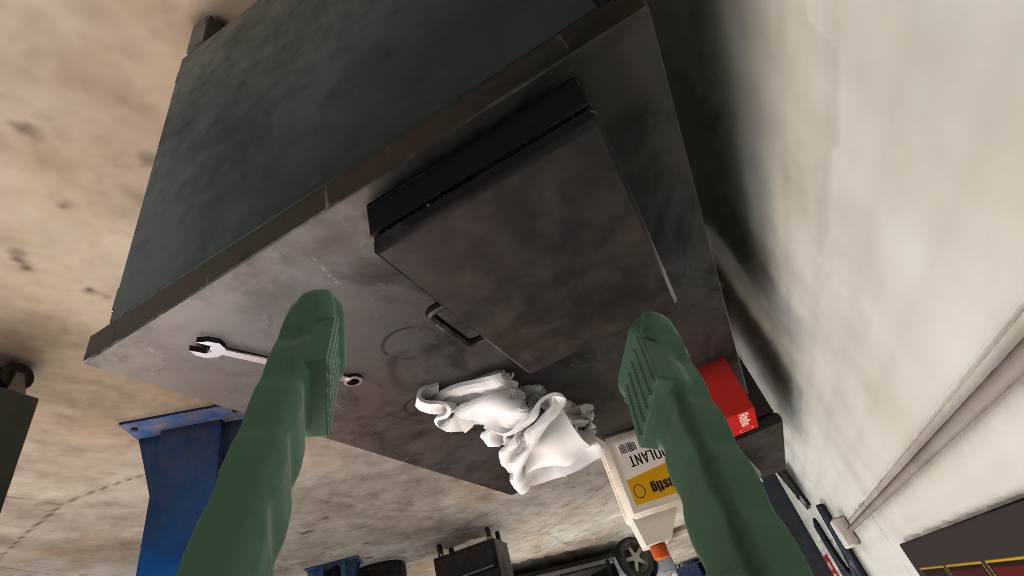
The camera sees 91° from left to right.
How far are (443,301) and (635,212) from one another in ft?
0.747

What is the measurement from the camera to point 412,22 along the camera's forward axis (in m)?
0.613

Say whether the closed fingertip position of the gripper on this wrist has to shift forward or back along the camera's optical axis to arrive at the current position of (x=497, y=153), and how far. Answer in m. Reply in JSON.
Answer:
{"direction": "forward", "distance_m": 0.282}

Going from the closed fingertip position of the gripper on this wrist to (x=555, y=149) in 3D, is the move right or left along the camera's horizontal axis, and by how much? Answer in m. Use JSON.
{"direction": "right", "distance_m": 0.046}

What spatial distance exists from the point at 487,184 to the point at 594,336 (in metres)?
0.336

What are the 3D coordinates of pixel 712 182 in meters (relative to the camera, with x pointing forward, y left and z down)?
(1.207, -0.483, -0.254)

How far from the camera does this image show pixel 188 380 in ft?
2.169

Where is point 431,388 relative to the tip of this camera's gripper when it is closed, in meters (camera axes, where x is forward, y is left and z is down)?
(0.659, 0.126, 0.147)

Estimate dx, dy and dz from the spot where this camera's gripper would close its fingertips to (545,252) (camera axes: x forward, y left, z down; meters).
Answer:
(0.360, -0.044, -0.058)

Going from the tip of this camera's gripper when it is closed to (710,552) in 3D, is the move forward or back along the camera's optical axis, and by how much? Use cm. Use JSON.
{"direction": "back", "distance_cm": 6.9}

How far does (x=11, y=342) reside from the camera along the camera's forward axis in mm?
1631

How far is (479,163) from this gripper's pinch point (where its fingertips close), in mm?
318

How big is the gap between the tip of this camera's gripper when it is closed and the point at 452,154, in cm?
34.9

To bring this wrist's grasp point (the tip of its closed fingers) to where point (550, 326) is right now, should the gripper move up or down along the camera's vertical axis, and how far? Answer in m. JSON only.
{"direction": "down", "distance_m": 0.030}

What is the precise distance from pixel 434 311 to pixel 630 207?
246mm

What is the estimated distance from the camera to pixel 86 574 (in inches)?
131.52

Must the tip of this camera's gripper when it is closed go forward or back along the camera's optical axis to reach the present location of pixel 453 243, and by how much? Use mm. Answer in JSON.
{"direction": "forward", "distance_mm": 313}

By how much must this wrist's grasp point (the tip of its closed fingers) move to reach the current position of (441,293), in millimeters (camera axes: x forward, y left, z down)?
(369, 68, -14)

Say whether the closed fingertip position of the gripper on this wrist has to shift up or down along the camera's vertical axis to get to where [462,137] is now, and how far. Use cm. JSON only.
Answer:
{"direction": "up", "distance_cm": 16.4}

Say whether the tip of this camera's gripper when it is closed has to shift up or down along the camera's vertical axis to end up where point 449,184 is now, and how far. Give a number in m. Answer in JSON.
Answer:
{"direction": "up", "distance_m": 0.116}
